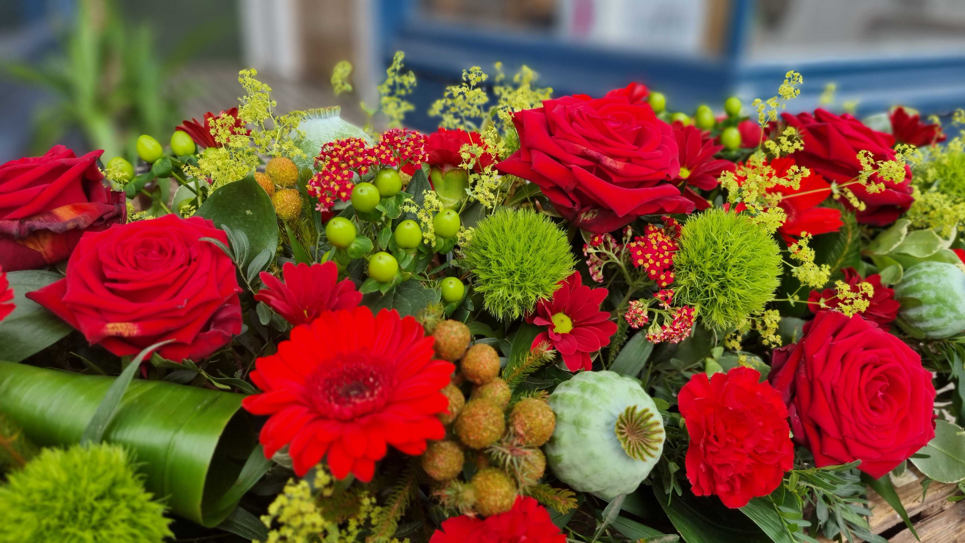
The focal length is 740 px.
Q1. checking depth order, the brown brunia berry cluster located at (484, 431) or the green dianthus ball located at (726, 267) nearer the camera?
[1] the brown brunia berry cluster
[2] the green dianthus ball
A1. 1

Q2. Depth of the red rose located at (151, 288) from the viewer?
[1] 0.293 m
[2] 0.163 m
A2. 1

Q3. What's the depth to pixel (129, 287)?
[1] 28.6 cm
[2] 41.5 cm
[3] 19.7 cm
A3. 1

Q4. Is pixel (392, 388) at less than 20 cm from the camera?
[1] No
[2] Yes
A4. 1

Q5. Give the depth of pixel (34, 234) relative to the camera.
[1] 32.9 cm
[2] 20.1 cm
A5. 1

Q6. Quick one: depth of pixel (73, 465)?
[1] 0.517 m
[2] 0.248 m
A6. 2

